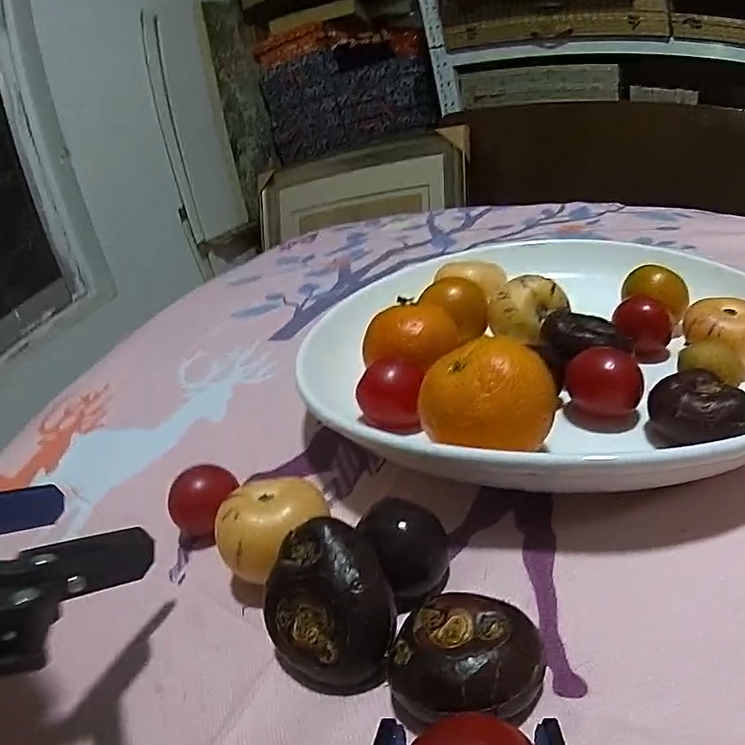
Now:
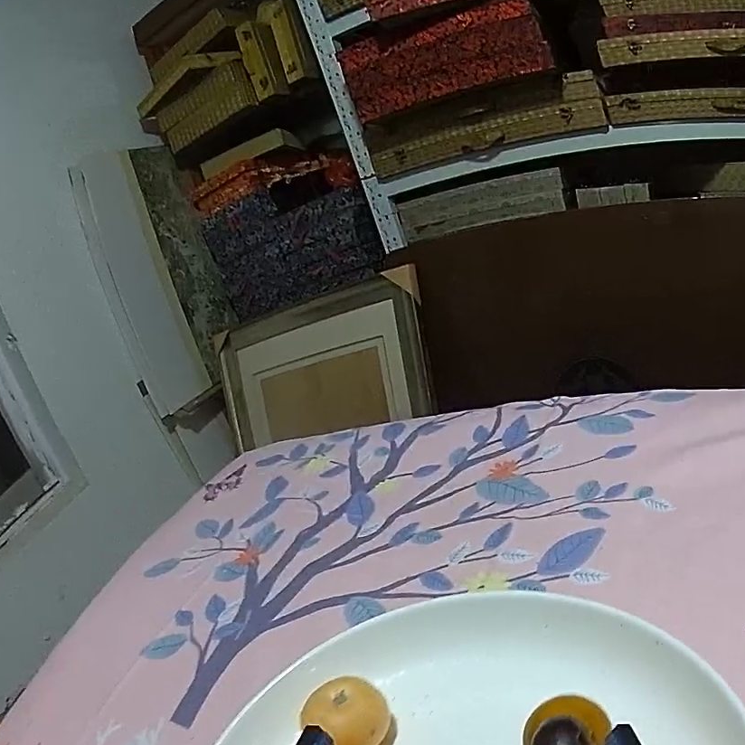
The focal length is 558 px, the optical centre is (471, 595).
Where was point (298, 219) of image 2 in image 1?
[359, 78]
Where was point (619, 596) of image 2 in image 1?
hidden
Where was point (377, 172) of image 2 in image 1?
[446, 43]
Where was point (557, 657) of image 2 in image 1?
hidden
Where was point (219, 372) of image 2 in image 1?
[258, 209]
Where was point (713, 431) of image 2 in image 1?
[744, 230]
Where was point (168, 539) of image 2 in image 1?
[245, 271]
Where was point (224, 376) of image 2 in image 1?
[263, 213]
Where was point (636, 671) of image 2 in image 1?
[701, 285]
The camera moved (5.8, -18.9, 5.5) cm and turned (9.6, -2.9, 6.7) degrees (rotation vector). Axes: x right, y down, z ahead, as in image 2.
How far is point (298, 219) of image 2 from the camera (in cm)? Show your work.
Match in image 1: (359, 78)
Lens distortion: too large to triangulate
Depth ≈ 119.7 cm
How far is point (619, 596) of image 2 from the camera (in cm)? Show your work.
Match in image 1: hidden, so can't triangulate
Depth ≈ 31.5 cm
